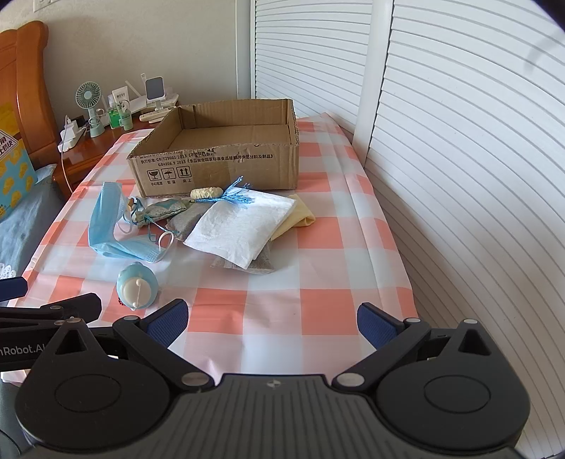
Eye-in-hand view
Find the distance between point (63,213) and the camera.
Looks like 374 mm.
Is it point (109,229) or point (429,288) that's farther from the camera?
Point (429,288) is the more distant one.
From the camera, how far is point (299,124)?
Its depth is about 558 mm.
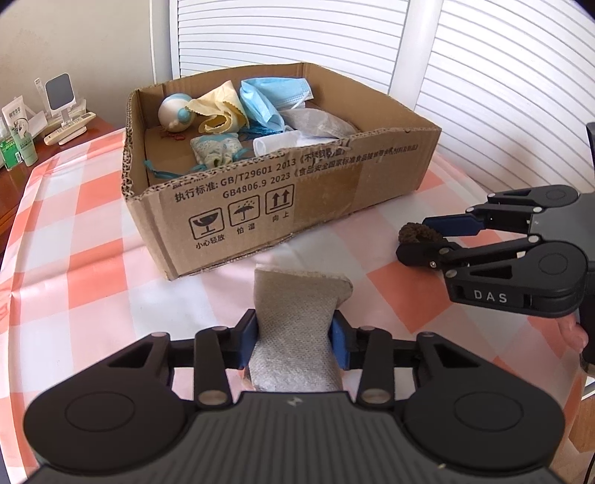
Find the distance between point (333,56) and the camera.
Looks like 441 mm.
Is it point (226,320) or point (132,406) that's farther from the camera?
Point (226,320) is the more distant one.
From the camera, how far is point (228,408)?
Its depth is about 57 mm.
